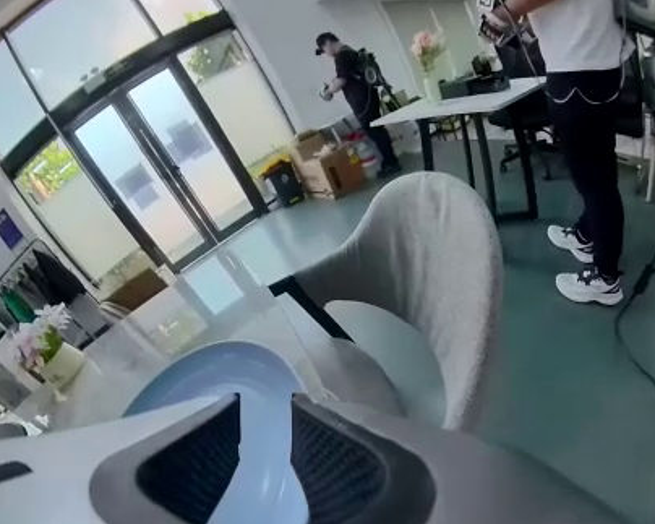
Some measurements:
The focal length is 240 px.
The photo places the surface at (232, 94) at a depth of 2.71 metres.
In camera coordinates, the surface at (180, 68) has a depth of 2.23 metres.
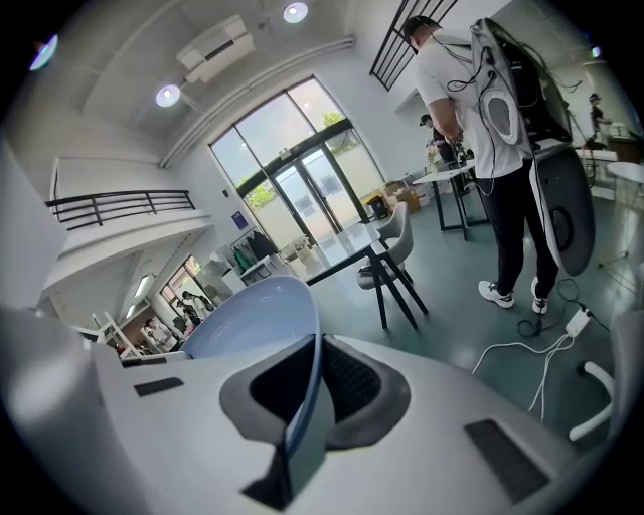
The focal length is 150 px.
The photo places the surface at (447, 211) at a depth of 2.02 metres.
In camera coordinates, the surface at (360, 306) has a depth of 1.49 metres.
